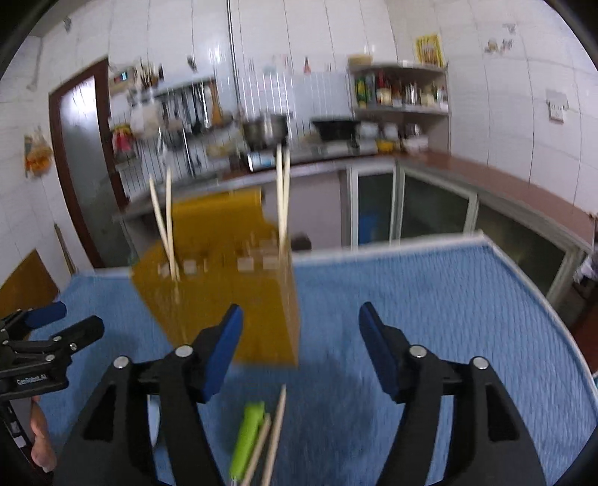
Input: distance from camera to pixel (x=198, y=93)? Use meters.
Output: I'd estimate 1.091m.
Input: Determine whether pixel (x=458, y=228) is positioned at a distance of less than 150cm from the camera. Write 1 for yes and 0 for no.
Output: 1
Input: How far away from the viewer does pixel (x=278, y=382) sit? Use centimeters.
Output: 20.7cm, roughly.
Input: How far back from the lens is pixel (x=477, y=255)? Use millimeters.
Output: Estimated at 334mm.
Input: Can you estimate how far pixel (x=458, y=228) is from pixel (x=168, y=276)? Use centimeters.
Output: That's roughly 108.2cm.
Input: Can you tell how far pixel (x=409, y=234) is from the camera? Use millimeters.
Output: Roughly 1239mm.
